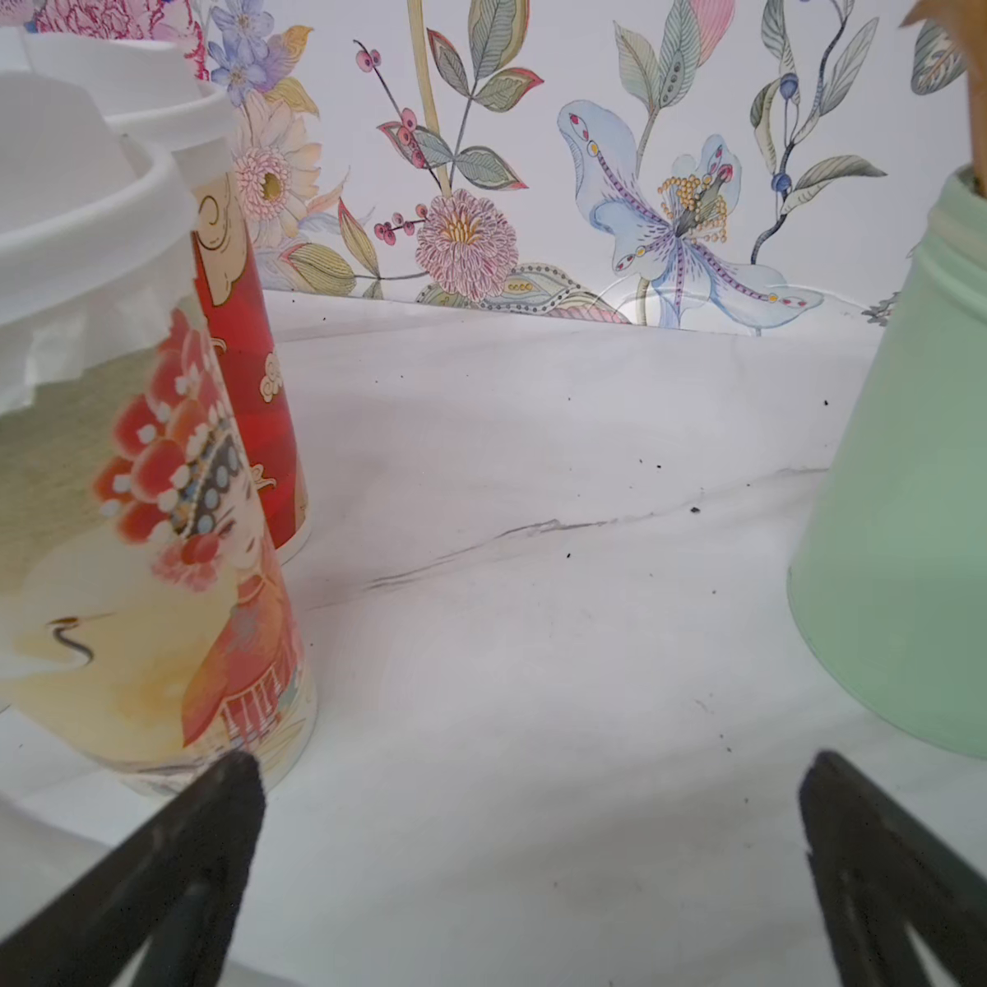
1. The cup at (6, 467), relative to the gripper: left side or right side?
Left.
2. fingertips to the cup at (6, 467), forward component along the gripper's pointing direction only, in millimetres?
13 millimetres.
